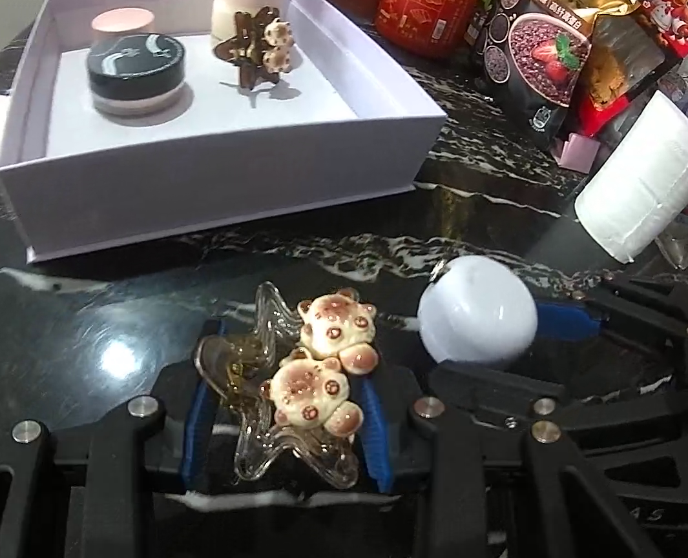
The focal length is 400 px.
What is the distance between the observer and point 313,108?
0.26 meters

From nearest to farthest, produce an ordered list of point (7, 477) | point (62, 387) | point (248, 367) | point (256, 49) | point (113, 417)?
1. point (7, 477)
2. point (113, 417)
3. point (248, 367)
4. point (62, 387)
5. point (256, 49)

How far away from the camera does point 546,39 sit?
28.9 cm

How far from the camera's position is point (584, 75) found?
30.2 centimetres

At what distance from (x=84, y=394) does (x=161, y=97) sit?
178 mm

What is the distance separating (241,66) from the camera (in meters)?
0.24

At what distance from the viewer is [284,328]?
107mm

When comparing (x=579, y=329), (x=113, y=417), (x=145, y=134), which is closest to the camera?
(x=113, y=417)

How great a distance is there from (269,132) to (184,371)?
107mm

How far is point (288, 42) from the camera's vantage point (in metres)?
0.23

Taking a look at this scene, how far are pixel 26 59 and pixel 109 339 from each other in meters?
0.16

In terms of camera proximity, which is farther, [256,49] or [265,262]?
[256,49]

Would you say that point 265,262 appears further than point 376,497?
Yes

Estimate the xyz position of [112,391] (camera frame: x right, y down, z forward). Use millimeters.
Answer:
(-90, 48, 135)

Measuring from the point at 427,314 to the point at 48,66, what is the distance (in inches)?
11.43

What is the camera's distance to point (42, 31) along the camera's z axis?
171mm

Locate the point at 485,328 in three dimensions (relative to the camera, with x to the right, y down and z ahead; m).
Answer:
(0.052, 0.019, 0.140)

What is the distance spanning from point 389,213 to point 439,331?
10.3 cm

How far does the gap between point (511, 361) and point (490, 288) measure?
3.1cm

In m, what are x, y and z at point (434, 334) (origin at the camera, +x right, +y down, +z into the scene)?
(0.035, 0.022, 0.151)

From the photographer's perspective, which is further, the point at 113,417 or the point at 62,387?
the point at 62,387

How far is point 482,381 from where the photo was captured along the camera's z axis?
0.444ft

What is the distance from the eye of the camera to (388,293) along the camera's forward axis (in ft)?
0.66
